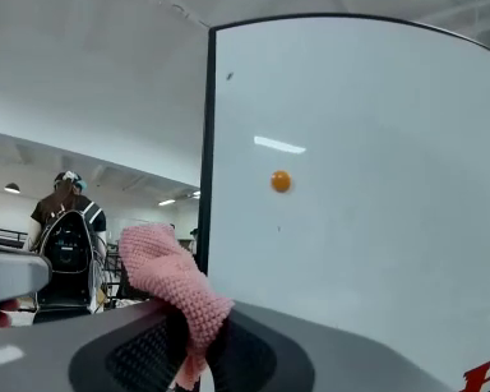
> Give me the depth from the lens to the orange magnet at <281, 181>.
About 0.31 meters.
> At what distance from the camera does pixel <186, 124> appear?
About 3.27 meters.
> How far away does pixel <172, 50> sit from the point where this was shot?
About 2.16 meters.
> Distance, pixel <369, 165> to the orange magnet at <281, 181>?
About 0.15 meters.
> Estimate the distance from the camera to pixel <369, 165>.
About 0.30 meters.
